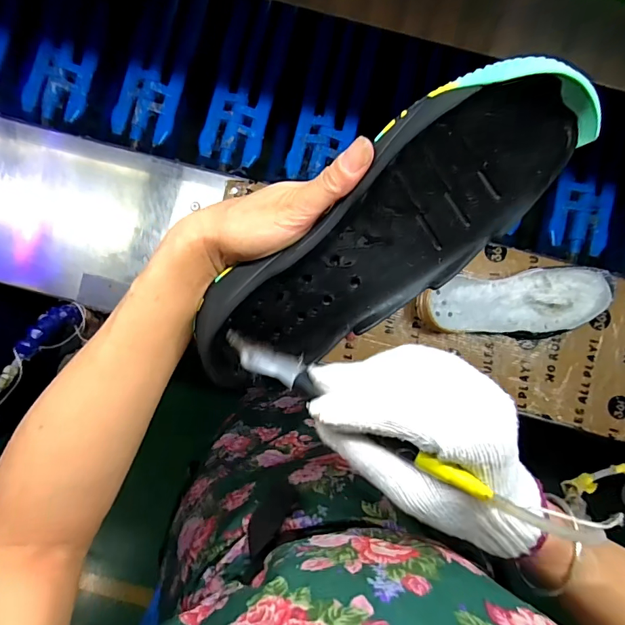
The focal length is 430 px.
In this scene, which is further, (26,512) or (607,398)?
(607,398)

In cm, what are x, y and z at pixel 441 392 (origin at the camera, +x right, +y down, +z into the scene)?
(7.3, 4.5, 24.5)

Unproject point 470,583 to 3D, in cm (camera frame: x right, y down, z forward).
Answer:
(8.0, 13.7, 21.6)

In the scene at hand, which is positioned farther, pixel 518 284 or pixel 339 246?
pixel 518 284

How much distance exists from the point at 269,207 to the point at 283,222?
0.013m

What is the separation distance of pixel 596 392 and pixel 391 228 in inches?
21.83

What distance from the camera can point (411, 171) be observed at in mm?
241

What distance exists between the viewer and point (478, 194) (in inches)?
10.13

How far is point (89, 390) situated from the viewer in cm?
25.8

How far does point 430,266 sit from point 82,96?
65.7 centimetres

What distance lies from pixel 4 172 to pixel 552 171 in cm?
71.2

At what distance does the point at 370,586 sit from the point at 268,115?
0.660 meters

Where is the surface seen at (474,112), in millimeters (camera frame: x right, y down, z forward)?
(82, -101, 217)

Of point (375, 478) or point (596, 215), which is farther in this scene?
point (596, 215)

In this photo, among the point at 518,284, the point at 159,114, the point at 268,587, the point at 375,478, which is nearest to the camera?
the point at 268,587

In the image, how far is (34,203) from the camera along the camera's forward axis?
62.9 cm

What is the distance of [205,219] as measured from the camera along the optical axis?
258mm

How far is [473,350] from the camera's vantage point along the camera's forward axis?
641mm

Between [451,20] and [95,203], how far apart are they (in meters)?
0.597

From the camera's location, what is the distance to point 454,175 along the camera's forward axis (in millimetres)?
247

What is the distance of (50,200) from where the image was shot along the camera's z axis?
2.067 feet

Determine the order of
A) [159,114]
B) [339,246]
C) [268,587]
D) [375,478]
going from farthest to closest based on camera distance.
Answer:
1. [159,114]
2. [339,246]
3. [375,478]
4. [268,587]

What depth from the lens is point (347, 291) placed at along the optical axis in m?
0.287
